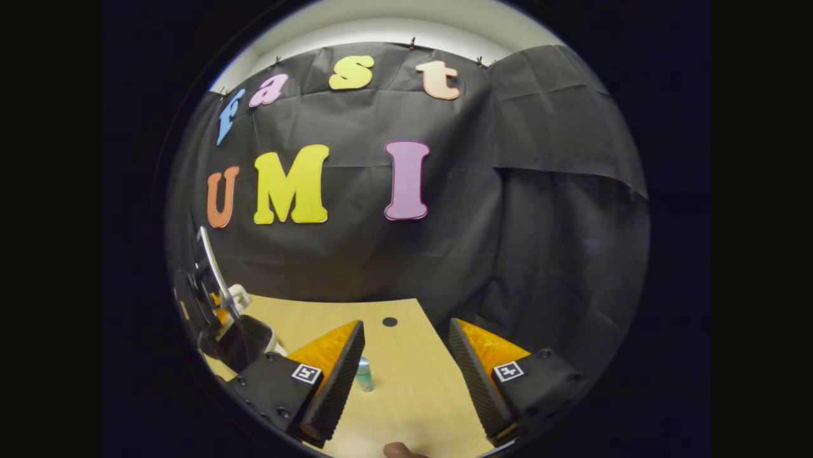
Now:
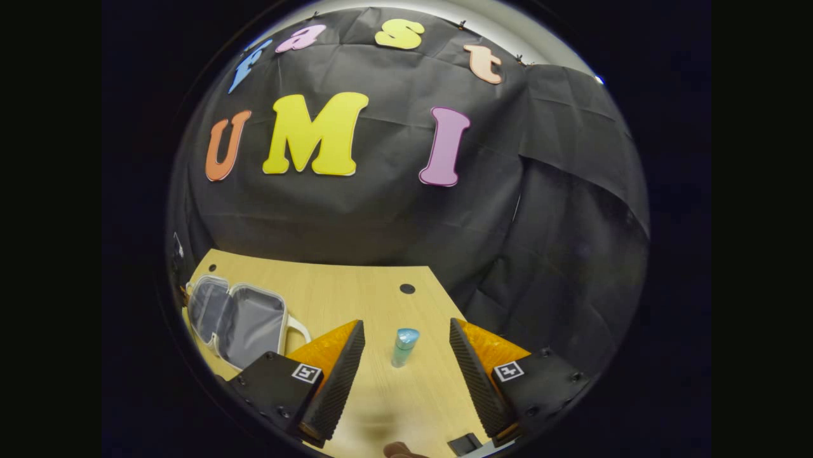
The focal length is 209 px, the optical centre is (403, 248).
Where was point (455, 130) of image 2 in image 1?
[414, 160]
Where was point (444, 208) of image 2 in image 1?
[422, 240]
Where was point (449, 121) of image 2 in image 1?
[406, 154]
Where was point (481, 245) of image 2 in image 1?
[470, 270]
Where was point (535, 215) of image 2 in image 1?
[520, 230]
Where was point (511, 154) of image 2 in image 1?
[485, 170]
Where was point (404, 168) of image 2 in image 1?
[370, 209]
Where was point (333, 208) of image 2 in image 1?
[315, 251]
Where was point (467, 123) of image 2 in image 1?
[426, 150]
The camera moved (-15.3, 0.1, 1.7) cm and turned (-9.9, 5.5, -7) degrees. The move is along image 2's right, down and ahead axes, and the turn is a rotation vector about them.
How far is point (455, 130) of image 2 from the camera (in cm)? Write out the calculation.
Match in image 1: (414, 160)
Lens distortion: too large to triangulate
Estimated depth: about 62.2 cm
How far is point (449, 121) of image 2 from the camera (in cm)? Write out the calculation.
Match in image 1: (406, 154)
Lens distortion: too large to triangulate
Estimated depth: about 60.1 cm
